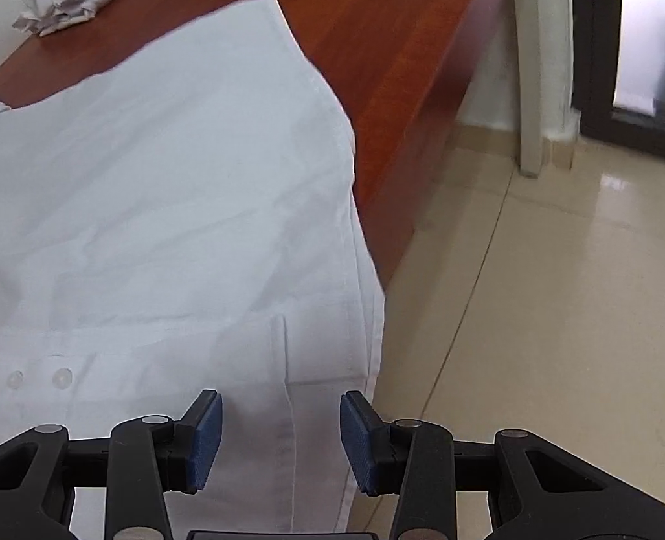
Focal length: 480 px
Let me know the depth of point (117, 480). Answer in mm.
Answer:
approx. 68 mm
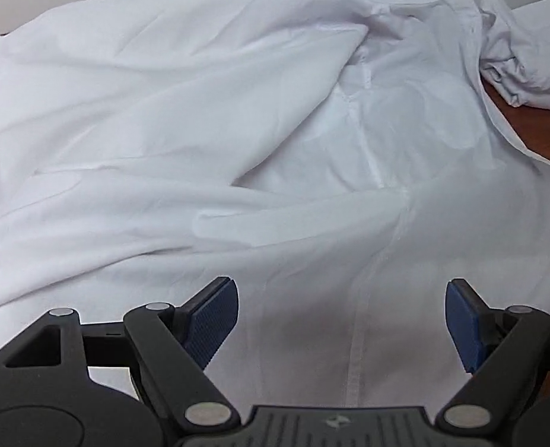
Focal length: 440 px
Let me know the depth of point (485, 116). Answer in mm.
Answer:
approx. 440 mm
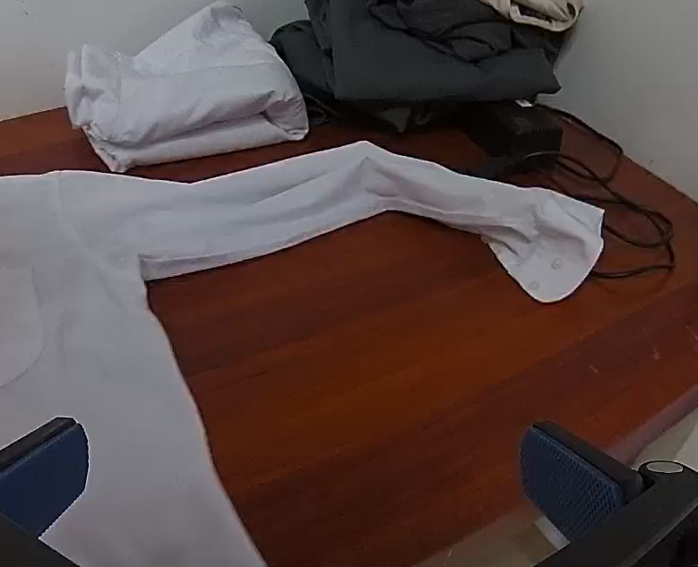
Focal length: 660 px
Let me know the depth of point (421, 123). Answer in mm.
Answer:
approx. 751 mm
